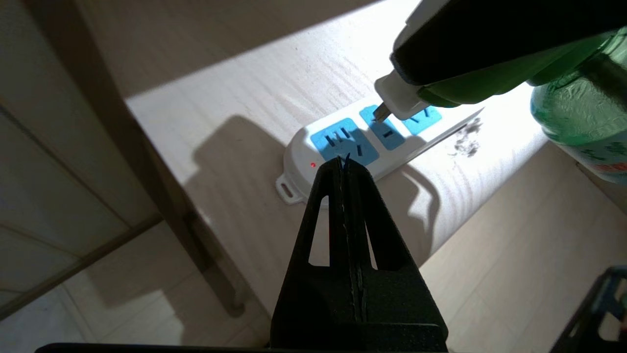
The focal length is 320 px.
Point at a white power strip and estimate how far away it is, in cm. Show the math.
Position in the image: (386, 143)
Edge pixels: (357, 101), (391, 171)
Size in the image = √((391 - 357)² + (171 - 101)²) = 78 px
Physical size ≈ 5.7 cm
Depth = focal length · physical size / size in the image = 320 · 5.7 / 78 = 23.4 cm
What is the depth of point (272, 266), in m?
0.20
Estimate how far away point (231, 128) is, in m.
0.23
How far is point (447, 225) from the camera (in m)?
0.25
